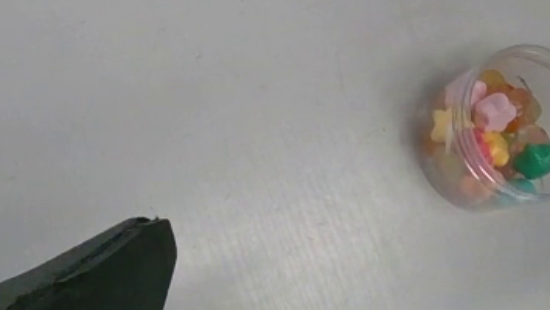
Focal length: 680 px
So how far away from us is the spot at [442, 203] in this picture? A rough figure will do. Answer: Its depth is about 0.38 meters.
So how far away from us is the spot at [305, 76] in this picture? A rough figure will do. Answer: Its depth is about 0.37 meters.
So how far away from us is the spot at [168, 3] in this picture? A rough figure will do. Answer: Its depth is about 0.36 meters.
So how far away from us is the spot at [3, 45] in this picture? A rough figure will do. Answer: Its depth is about 0.34 meters.
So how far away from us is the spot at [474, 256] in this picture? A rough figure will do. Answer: Its depth is about 0.38 meters.
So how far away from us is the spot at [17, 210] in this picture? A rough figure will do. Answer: Its depth is about 0.33 meters.
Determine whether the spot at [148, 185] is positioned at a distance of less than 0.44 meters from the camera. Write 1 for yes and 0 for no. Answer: 1
